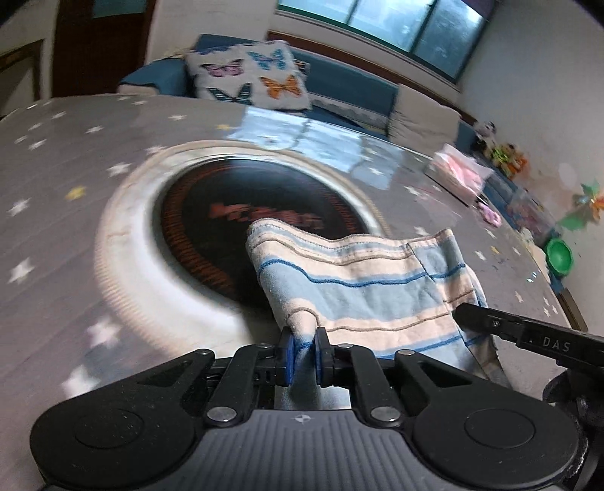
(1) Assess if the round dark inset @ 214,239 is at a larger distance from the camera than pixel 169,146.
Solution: Nope
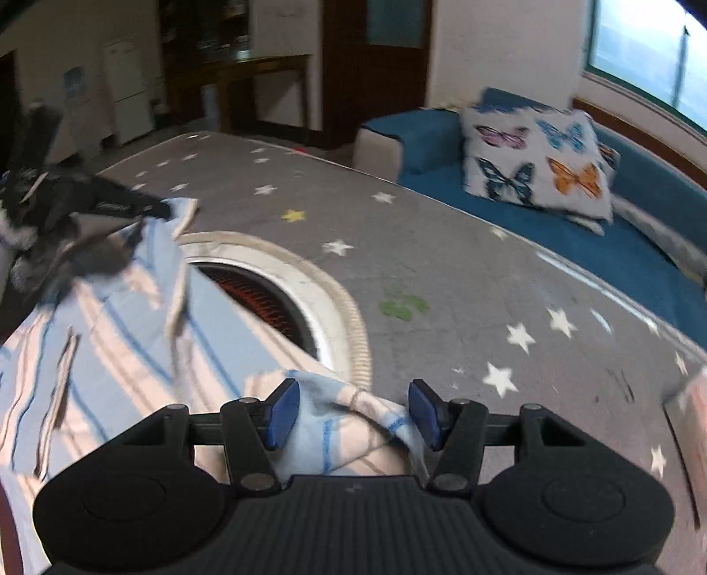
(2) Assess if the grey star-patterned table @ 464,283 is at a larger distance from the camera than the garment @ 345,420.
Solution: Yep
